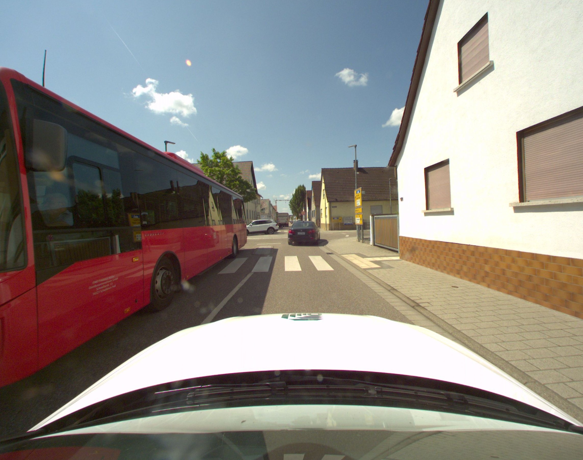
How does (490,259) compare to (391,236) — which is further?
(391,236)

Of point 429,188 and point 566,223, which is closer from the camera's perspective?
point 566,223

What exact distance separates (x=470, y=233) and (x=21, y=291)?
6.93 m

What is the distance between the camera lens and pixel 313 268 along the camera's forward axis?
25.2 ft

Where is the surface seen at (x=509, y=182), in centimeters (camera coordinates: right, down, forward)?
(391, -83, 428)

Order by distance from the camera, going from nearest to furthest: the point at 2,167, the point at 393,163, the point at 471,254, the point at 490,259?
the point at 2,167
the point at 490,259
the point at 471,254
the point at 393,163

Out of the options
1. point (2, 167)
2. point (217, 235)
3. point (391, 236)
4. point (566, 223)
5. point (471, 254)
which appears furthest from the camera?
point (391, 236)

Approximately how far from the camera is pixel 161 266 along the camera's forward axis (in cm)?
460

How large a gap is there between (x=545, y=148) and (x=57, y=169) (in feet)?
20.7

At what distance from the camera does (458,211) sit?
18.4 feet

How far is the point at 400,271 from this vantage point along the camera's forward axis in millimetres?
6839

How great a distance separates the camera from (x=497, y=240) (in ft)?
15.1

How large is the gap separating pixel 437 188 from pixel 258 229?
20987 mm

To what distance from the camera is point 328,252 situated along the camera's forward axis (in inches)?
457

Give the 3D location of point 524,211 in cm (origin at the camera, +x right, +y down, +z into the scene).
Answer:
(393, -31, 404)

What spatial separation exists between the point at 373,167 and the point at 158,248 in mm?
36265

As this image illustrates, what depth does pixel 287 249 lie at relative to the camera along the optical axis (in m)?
13.0

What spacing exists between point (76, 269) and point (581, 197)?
617 centimetres

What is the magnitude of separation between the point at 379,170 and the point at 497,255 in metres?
33.8

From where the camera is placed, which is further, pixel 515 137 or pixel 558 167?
pixel 515 137

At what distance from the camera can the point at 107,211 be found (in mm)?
3134

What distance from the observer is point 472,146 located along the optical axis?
5.07 m

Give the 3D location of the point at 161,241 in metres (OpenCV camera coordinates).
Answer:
(-2.25, 0.20, 4.39)
